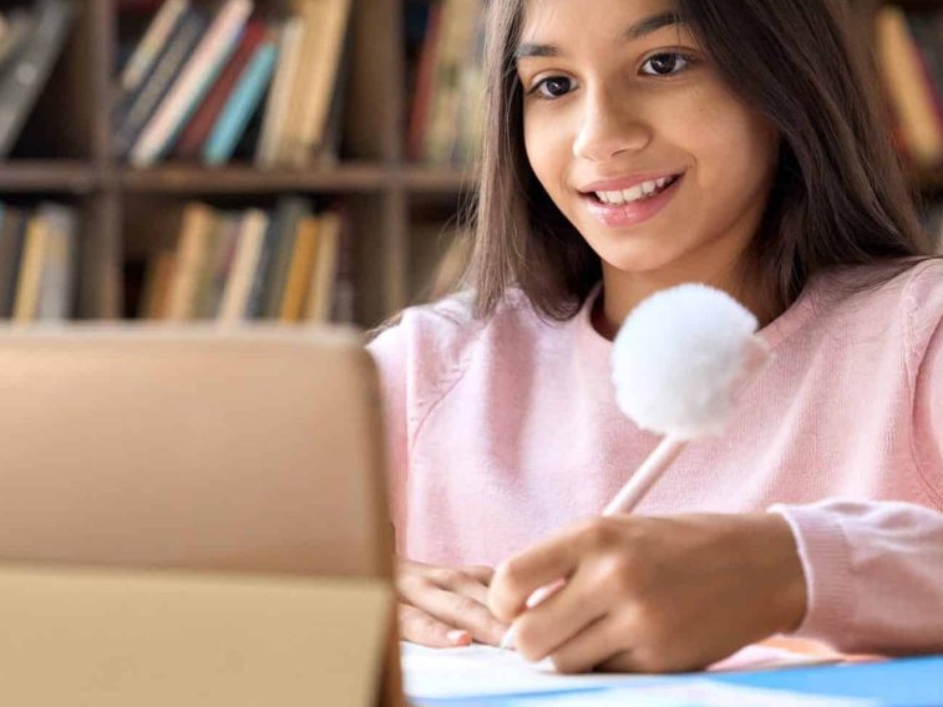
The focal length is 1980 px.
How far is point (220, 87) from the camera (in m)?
3.06
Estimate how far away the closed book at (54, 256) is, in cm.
295.7
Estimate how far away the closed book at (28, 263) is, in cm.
293.2
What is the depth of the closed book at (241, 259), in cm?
307.6
